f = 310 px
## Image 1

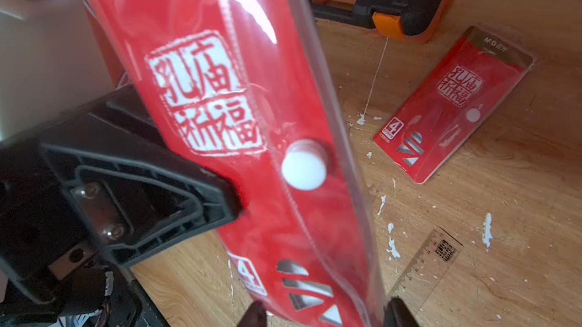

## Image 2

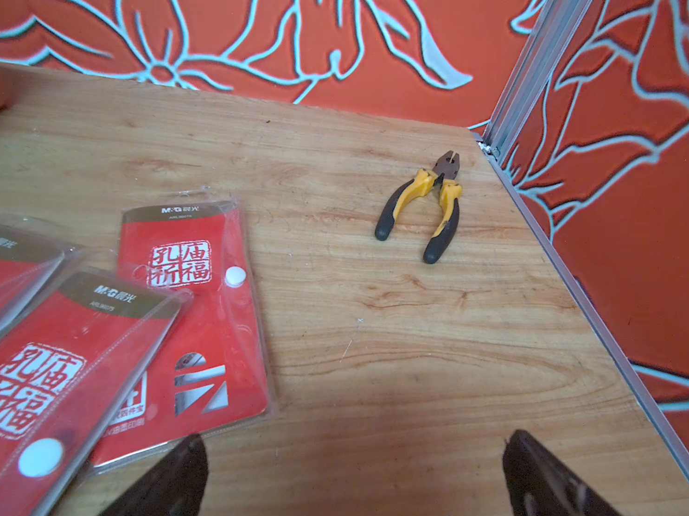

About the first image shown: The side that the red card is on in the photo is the right.
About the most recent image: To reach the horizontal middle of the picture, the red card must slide right.
